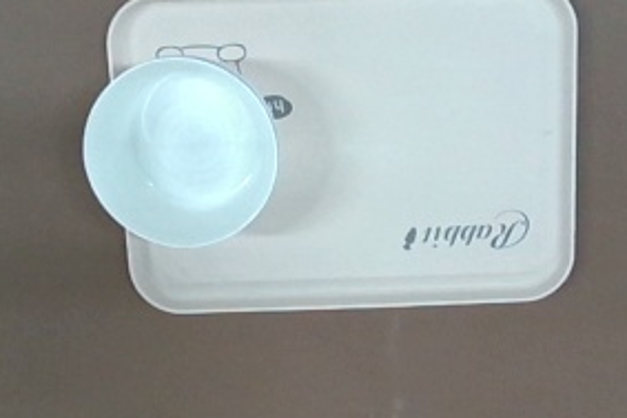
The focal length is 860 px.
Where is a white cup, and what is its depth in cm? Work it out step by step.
Pixel: (178, 142)
Endpoints: (83, 152), (275, 152)
Size in the image = 275 − 83 = 192 px
Physical size ≈ 11.7 cm
Depth = focal length × physical size ÷ size in the image = 860 × 11.7 ÷ 192 = 52.4 cm
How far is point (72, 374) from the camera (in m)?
0.619
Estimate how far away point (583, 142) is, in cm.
58.0
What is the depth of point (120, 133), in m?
0.548
